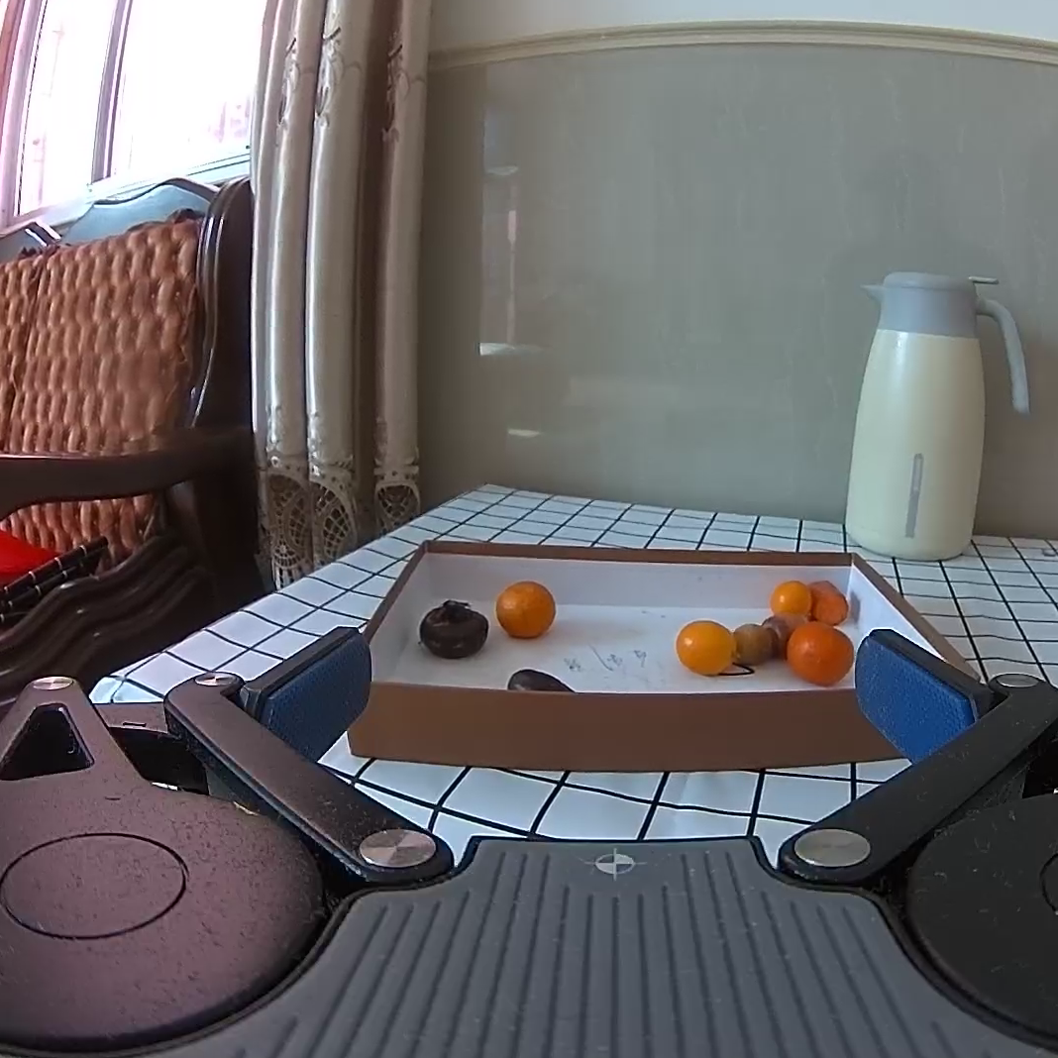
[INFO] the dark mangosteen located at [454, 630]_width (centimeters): 4.1
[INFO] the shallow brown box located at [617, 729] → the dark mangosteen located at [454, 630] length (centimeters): 14.9
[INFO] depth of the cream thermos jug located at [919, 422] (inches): 25.4
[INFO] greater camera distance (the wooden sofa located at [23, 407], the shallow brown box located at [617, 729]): wooden sofa
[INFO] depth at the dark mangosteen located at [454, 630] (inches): 17.5
